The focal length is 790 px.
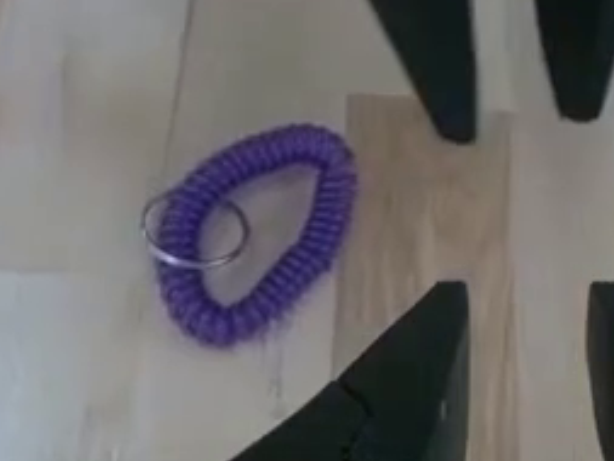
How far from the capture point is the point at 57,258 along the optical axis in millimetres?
192

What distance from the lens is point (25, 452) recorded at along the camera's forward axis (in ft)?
0.59

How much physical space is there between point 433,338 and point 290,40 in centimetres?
14.7

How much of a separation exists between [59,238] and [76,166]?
0.71 inches

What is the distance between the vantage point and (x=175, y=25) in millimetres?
213

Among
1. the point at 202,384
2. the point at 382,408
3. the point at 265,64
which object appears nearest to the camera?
the point at 382,408

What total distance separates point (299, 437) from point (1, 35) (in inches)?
6.76

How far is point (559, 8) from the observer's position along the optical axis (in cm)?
16.0

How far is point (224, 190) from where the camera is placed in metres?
0.20

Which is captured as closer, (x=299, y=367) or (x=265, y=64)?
(x=299, y=367)

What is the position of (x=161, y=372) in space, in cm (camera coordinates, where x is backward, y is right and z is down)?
(-18.6, -3.1, 3.1)

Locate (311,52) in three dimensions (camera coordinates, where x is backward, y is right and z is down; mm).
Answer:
(-215, 2, -49)

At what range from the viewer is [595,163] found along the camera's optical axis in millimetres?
214

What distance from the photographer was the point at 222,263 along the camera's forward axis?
193 mm

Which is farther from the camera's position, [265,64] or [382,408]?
[265,64]

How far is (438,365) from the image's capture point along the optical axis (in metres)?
0.08

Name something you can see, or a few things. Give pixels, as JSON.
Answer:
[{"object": "metal ring", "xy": [156, 248]}]

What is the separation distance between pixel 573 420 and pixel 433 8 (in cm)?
11.0
